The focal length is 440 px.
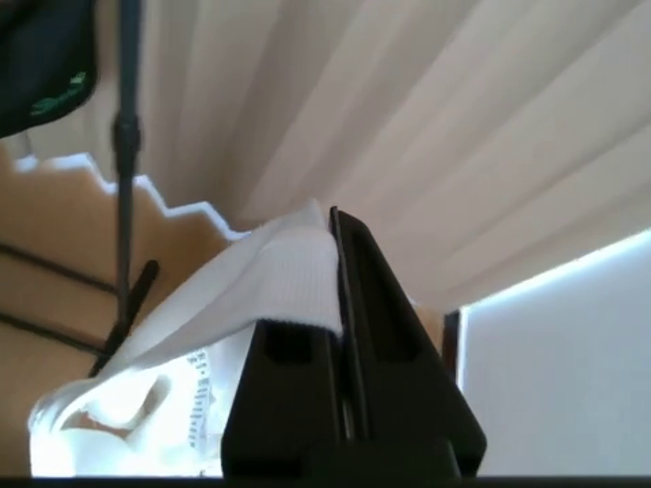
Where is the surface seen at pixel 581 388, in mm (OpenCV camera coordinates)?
(562, 319, 1019)

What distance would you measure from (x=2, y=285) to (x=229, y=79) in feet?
2.534

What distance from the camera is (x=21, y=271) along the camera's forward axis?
1081 mm

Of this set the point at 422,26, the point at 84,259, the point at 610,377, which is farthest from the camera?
the point at 84,259

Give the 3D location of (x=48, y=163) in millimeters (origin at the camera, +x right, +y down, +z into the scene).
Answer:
(-806, -235, 1224)

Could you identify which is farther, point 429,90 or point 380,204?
point 380,204

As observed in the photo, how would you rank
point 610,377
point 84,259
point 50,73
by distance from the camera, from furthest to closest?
point 84,259, point 610,377, point 50,73

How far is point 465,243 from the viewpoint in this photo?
3.974ft

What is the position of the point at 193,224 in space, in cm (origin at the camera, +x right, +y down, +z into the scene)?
(-40.8, -6.1, 133.8)

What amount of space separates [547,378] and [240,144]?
37.17 inches

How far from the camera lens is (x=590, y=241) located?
108.4cm

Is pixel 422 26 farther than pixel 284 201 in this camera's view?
No

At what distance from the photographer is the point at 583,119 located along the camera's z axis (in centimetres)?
82.0

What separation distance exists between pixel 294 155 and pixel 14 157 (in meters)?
0.816

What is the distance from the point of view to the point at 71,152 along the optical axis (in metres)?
1.198

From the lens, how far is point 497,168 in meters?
0.972

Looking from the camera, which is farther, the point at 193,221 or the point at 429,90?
the point at 193,221

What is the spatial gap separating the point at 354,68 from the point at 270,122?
24.7 cm

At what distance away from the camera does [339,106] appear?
925 millimetres

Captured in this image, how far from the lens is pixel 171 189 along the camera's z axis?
123.4cm

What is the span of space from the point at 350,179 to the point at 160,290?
606 mm

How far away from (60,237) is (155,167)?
0.322 metres

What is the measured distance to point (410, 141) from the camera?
0.960 m
